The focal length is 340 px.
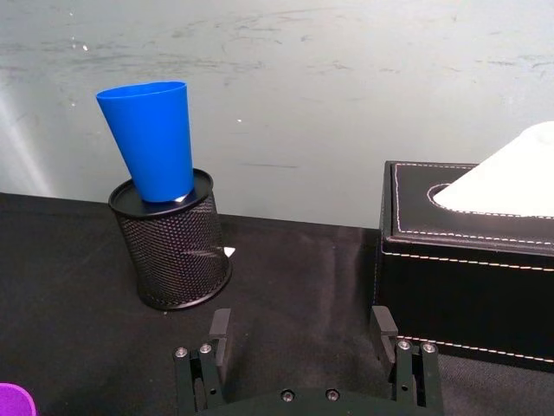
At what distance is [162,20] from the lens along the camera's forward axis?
60.6 cm

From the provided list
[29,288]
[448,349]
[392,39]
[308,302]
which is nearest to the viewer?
[448,349]

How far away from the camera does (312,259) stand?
341 millimetres

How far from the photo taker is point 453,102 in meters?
0.530

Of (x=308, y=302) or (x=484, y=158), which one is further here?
(x=484, y=158)

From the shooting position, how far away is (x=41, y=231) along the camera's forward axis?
0.427 m

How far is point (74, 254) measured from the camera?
1.243 feet

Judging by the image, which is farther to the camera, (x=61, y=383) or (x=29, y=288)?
(x=29, y=288)

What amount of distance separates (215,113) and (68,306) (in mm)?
457

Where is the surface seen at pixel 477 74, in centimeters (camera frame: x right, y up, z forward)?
(29.8, 19.9, 50.1)

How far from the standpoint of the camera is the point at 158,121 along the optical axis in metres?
0.230

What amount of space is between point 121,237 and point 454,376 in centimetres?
35.8

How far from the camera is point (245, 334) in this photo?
0.268 meters

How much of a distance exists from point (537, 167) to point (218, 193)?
62.4cm

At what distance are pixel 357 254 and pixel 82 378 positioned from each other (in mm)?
254

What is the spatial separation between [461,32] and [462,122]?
5.21 inches

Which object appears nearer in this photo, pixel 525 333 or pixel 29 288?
pixel 525 333

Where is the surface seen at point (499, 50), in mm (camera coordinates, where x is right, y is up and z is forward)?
(316, 224, 480)

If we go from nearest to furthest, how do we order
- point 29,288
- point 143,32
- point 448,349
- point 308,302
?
point 448,349
point 308,302
point 29,288
point 143,32

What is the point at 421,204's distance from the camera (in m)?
0.240

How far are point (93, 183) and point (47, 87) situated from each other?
0.242m

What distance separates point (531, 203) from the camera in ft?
0.718

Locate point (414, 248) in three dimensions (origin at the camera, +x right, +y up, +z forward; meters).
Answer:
(0.082, -0.024, 0.202)
